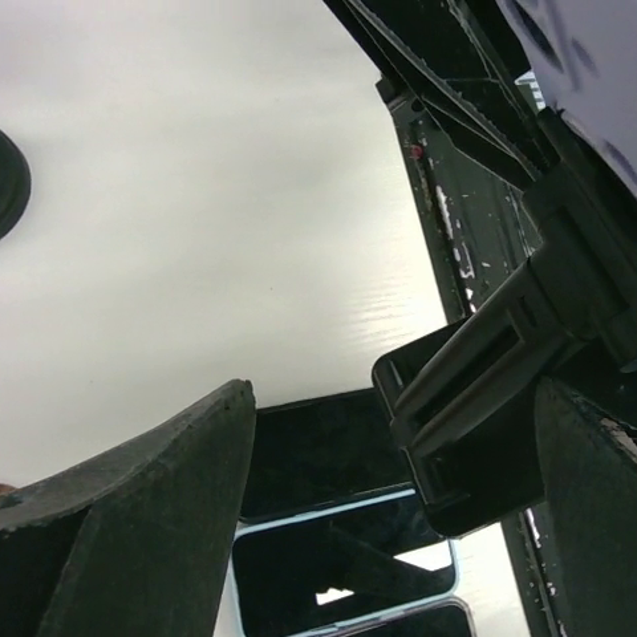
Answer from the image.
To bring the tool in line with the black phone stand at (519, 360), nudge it right.
